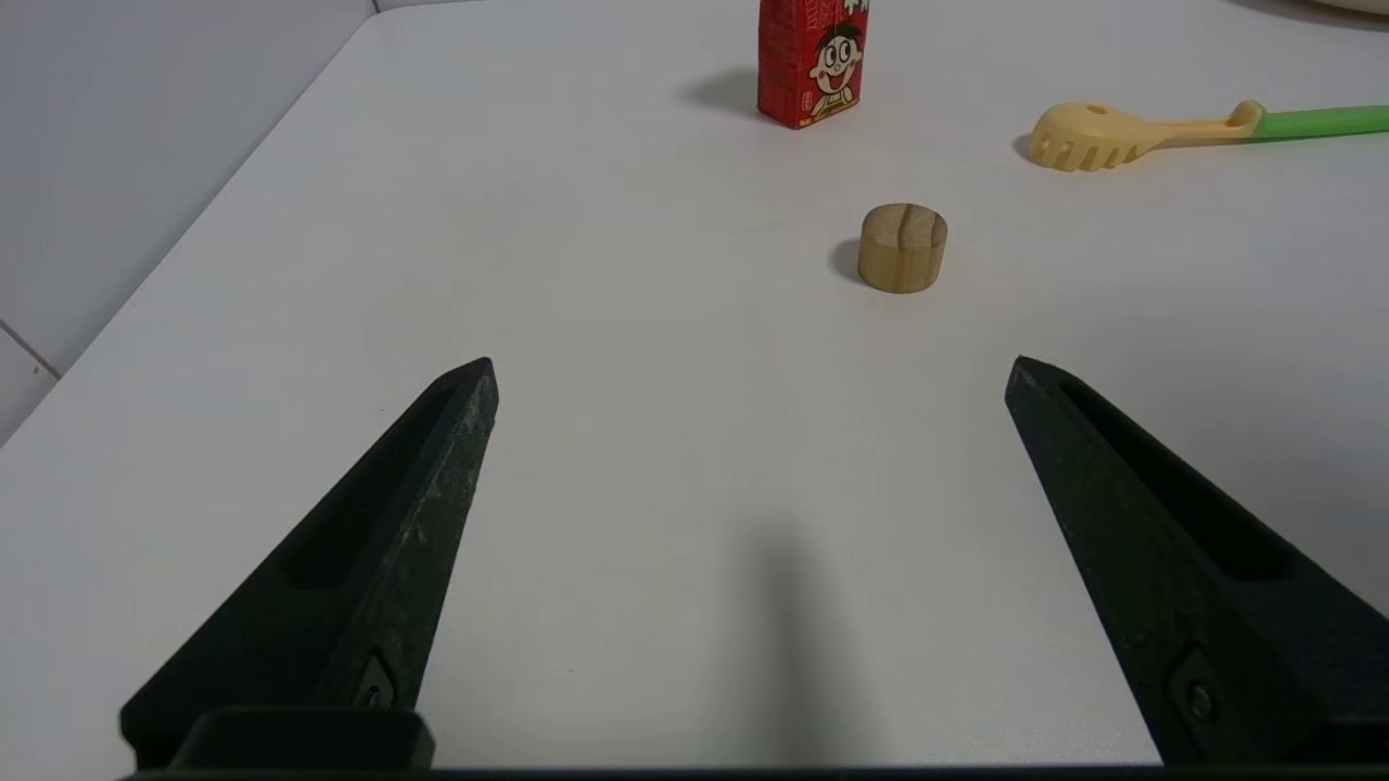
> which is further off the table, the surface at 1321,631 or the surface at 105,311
the surface at 1321,631
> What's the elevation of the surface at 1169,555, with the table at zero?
10.1 centimeters
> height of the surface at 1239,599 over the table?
10.6 centimeters
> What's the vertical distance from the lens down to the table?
17.8 centimeters
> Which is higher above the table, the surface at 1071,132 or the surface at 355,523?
the surface at 355,523
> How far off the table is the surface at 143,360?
0.0 centimeters
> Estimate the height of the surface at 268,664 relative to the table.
11.6 centimeters
